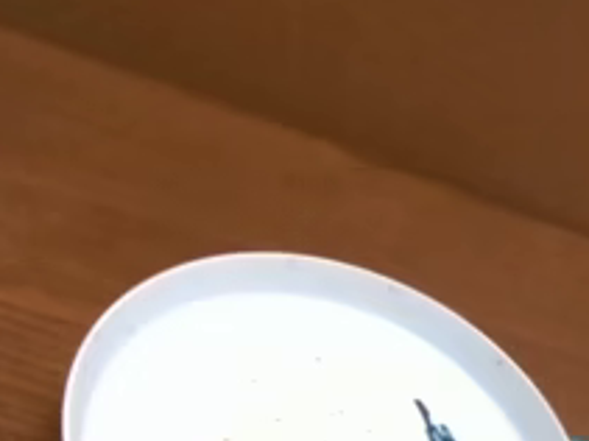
closer: point (473, 73) or point (90, 406): Point (90, 406).
depth gap point (406, 322) vs point (76, 394): 3.4 in.
depth reading for point (255, 274): 14.0 in.
estimated depth of point (431, 154): 24.0 in.
distance from camera to point (274, 294): 14.1 in.
distance from point (473, 73) to point (76, 394): 14.7 in.
dist point (431, 154) to point (255, 274): 11.2 in.
